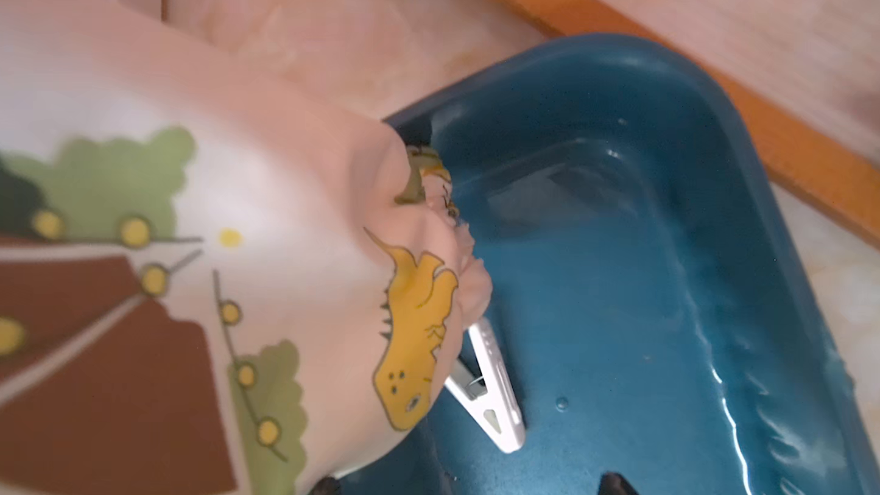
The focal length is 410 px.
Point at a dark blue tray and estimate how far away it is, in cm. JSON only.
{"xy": [763, 270], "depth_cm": 12.9}
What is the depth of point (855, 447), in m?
0.111
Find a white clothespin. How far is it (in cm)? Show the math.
Pixel: (495, 395)
Opposite edges: (456, 399), (509, 381)
Apparent size = √((509 − 456)² + (399 − 381)²) = 56 px
Real size ≈ 2.6 cm
Distance from the camera = focal length × real size ÷ apparent size = 410 × 2.6 ÷ 56 = 19.0 cm
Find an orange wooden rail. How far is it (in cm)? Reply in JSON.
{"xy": [827, 167], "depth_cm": 15.3}
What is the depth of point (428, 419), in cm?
20.8
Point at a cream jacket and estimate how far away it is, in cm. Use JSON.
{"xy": [258, 167], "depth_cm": 7.4}
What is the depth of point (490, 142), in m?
0.178
